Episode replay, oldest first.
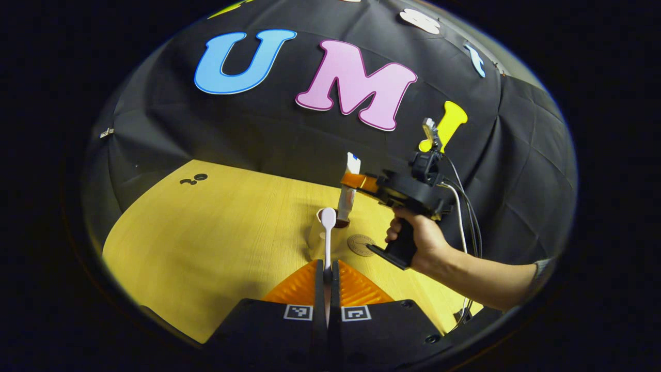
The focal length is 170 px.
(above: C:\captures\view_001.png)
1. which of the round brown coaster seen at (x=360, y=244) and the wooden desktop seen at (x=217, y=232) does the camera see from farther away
The round brown coaster, by depth.
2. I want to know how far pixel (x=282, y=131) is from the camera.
I'd estimate 507 mm.
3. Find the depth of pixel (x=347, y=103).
I'd estimate 453 mm.
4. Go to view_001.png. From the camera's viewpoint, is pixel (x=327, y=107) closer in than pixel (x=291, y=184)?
yep
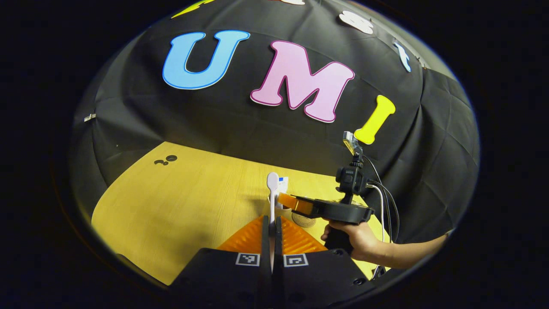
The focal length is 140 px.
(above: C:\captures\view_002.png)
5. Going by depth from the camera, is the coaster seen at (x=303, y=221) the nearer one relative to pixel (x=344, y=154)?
yep
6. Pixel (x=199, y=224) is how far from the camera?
Estimated at 294 mm.
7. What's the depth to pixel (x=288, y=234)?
I'd estimate 101 mm.
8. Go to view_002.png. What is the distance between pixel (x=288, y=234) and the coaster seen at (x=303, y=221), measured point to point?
Looks like 381 mm.
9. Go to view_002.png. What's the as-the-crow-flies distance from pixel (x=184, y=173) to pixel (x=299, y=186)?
Best guess: 498 mm.
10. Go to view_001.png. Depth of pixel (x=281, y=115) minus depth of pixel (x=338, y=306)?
My estimate is 395 mm.
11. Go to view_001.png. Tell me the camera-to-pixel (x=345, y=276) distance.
Looks like 108 mm.
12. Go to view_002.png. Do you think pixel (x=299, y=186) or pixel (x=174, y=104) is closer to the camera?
Pixel (x=174, y=104) is nearer.
